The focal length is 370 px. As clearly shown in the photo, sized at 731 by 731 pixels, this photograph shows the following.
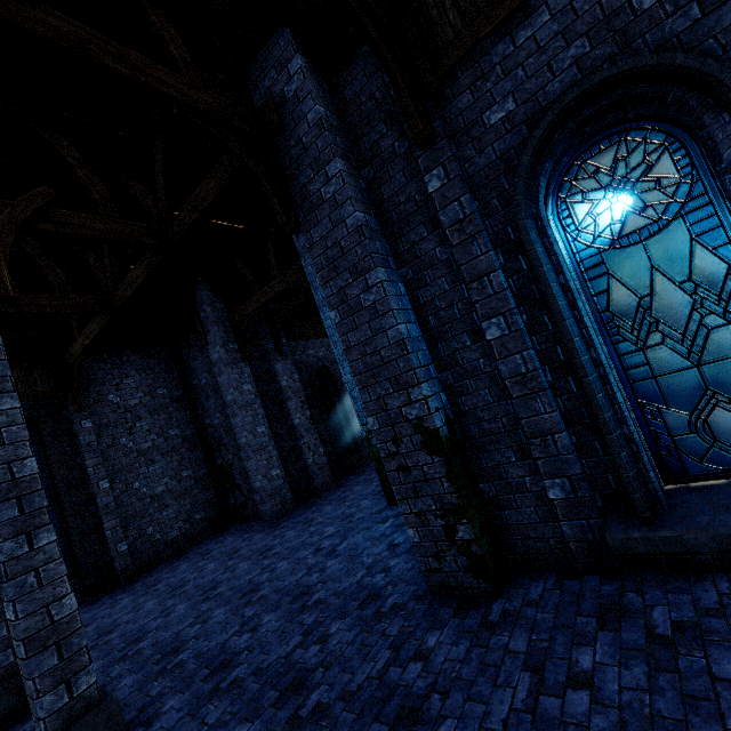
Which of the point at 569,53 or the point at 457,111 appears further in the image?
the point at 457,111

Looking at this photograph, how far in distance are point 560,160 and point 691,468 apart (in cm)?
354

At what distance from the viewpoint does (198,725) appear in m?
3.92

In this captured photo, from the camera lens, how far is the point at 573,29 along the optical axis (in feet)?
11.6

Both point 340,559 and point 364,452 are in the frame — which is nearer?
point 340,559

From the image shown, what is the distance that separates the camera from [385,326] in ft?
15.1

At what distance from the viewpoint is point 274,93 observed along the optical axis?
514 centimetres

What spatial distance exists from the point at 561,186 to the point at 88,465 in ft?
44.4

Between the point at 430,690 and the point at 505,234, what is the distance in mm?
4610

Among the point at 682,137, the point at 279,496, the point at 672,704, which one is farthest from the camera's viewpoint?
the point at 279,496

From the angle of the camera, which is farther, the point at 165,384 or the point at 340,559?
the point at 165,384

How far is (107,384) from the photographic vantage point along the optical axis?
1215cm

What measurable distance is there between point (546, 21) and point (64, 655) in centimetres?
833

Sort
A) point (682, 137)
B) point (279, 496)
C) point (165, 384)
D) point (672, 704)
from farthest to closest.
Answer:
1. point (165, 384)
2. point (279, 496)
3. point (682, 137)
4. point (672, 704)

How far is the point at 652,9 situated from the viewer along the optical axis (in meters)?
3.21

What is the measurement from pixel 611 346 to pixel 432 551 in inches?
127

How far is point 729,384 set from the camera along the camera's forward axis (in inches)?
139

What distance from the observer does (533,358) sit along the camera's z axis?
4078 millimetres

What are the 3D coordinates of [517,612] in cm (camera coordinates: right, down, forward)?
(162, 263, 388)

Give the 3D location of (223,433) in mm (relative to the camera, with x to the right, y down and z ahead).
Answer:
(-5125, 2449, 13172)

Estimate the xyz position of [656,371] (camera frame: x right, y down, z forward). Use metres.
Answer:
(3.05, 0.07, 3.84)

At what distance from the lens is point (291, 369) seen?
14109 mm

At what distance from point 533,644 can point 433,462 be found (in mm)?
1925
